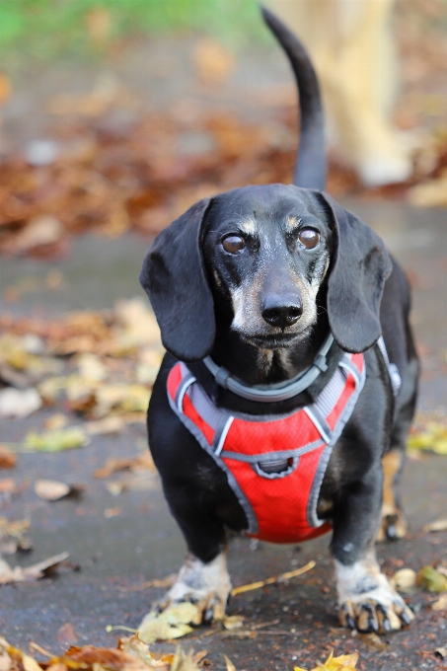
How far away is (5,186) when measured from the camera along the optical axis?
8.45m

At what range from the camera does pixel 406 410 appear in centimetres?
331

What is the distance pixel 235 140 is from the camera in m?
9.60

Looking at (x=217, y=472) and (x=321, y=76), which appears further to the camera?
(x=321, y=76)

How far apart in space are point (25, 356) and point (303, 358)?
2641mm

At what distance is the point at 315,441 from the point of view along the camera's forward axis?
2592mm

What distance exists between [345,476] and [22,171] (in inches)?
269

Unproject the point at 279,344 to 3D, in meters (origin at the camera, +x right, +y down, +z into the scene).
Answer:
(0.15, 0.02, 2.54)

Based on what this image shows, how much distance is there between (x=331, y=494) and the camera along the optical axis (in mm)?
2730

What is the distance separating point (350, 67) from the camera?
7348 millimetres

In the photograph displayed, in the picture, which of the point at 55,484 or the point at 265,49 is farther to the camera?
the point at 265,49

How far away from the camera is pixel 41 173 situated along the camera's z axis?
8898 millimetres

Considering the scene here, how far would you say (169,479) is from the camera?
2.71 meters

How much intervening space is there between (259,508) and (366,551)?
341mm

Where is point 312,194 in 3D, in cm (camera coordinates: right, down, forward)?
(25, -40, 278)

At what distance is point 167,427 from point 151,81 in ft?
33.6

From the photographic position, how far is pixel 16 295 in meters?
6.26

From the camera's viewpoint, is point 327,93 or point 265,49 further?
point 265,49

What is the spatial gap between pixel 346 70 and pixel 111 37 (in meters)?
6.26

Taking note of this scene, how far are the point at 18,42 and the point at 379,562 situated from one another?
422 inches

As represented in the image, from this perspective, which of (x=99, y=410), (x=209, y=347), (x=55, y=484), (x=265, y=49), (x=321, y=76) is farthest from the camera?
(x=265, y=49)

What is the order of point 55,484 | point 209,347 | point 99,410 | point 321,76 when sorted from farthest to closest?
point 321,76
point 99,410
point 55,484
point 209,347

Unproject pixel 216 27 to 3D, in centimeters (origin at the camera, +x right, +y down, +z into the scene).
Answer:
(-10, -429, 1358)
